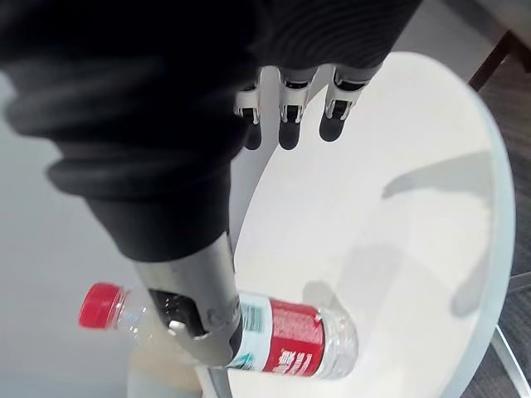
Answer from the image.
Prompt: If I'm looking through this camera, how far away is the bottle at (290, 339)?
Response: 21 cm

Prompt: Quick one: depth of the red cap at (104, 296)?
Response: 19 cm

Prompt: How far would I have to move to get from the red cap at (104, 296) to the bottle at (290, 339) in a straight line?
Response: 15 cm

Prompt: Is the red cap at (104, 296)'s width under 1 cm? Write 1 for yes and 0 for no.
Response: 0

